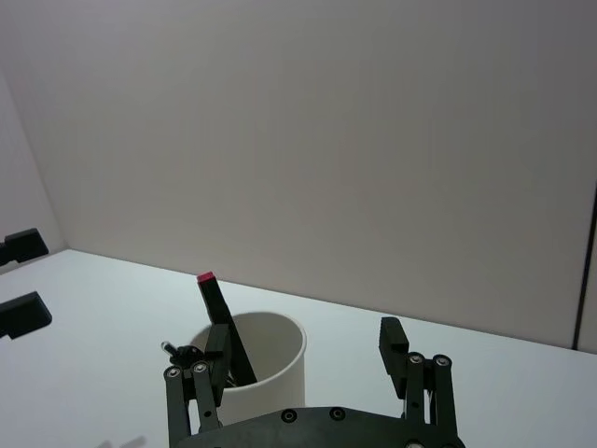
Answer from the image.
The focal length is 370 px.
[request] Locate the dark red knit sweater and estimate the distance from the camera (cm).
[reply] not found
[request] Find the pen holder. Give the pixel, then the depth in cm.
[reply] <271, 365>, 29.9 centimeters
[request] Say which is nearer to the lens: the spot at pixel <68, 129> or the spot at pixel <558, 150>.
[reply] the spot at pixel <558, 150>
